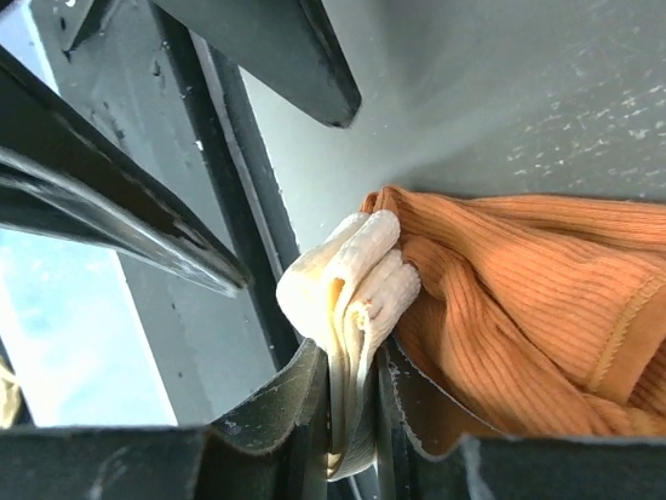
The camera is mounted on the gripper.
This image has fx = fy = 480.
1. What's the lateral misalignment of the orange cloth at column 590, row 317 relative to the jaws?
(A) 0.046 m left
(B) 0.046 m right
(B) 0.046 m right
